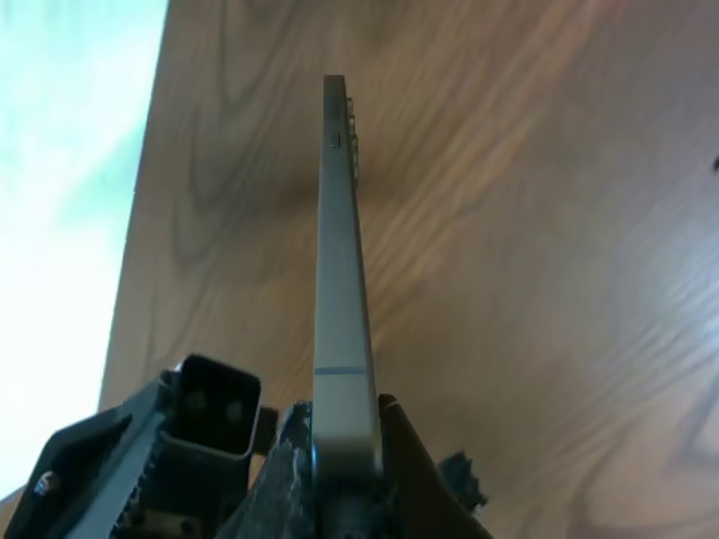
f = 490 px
**How much distance separates the camera from the phone @ 336,225? Give it in mm.**
About 102 mm.

**Say the depth of the point at 697,114. Give it in mm.**
About 287 mm.

**What's the depth of the point at 288,488 in this frame? Give it in mm.**
About 71 mm.

